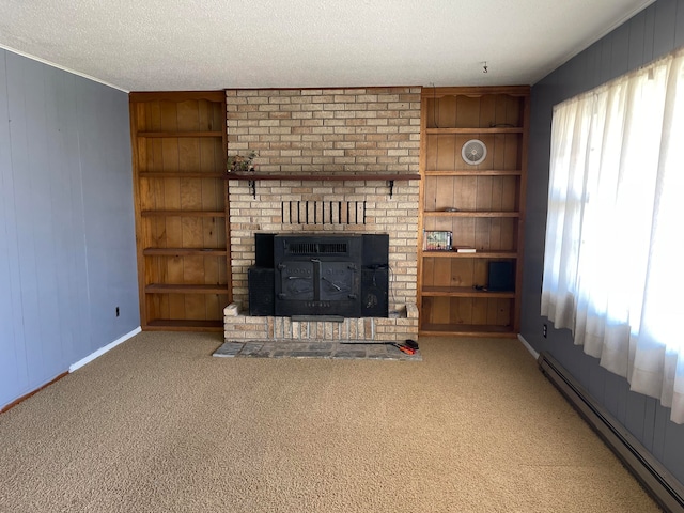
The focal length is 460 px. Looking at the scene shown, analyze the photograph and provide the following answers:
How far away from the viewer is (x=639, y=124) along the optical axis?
233 cm

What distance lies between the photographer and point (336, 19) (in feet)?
8.63

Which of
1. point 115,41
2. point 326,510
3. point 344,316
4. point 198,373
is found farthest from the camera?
point 344,316

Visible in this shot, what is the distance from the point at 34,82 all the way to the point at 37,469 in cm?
264

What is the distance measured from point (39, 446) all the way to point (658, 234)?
3441mm

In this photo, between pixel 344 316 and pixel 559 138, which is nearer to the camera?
pixel 559 138

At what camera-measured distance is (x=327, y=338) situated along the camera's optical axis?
4.38 meters

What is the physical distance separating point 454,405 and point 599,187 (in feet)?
5.51

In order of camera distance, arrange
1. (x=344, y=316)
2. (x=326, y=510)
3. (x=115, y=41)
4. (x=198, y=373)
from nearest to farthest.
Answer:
(x=326, y=510) → (x=115, y=41) → (x=198, y=373) → (x=344, y=316)

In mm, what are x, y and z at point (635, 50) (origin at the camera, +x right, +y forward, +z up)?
(1594, 2486, 1118)

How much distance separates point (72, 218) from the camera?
3.75m

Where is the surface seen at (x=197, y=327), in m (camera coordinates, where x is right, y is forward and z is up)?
(-1.52, 4.81, -0.75)

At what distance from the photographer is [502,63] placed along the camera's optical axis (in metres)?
3.59

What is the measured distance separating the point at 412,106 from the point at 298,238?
1671 mm

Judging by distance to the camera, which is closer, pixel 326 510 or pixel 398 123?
pixel 326 510

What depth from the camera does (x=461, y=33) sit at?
288cm

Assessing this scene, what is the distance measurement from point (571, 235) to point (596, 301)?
1.99 ft

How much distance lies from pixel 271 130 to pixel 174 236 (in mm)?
1597

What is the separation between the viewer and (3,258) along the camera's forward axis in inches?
120

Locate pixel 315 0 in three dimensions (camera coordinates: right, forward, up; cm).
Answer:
(-14, 237, 132)

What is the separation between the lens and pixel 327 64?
11.8 feet

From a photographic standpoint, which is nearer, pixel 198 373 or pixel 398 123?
pixel 198 373

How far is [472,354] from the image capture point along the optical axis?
163 inches
